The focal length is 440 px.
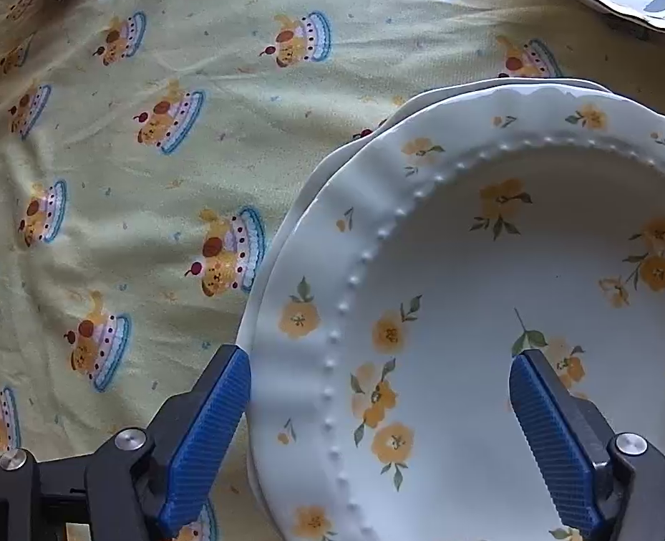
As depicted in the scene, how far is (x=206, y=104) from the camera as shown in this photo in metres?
0.20

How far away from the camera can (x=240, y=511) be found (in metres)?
0.16

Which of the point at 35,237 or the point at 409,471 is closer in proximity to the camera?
the point at 409,471

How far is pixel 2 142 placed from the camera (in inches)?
8.69

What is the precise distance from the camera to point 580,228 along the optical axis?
0.468 ft

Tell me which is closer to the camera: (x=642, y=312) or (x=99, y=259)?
(x=642, y=312)

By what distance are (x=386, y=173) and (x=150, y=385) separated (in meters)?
0.13

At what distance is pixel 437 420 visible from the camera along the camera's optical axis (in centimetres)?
13.8

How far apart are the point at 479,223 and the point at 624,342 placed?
2.86 inches

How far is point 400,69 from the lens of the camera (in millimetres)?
190

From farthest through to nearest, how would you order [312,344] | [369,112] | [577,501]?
[369,112], [312,344], [577,501]

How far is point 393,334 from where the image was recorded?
14.0 cm

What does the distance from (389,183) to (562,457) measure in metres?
0.09

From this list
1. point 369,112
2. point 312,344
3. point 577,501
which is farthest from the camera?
point 369,112

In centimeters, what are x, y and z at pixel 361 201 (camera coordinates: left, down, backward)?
(-0.9, -2.1, -13.4)

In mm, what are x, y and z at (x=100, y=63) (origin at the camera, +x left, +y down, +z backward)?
(146, -122, -221)

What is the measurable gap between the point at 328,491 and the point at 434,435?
4.2cm

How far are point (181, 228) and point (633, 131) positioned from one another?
0.19 meters

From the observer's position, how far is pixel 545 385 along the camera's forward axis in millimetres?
92

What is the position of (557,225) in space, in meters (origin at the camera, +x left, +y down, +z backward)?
(-0.081, -0.015, -0.144)

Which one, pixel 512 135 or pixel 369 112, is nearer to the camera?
pixel 512 135

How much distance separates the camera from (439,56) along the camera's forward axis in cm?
18.9

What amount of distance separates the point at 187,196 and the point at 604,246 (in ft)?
0.57
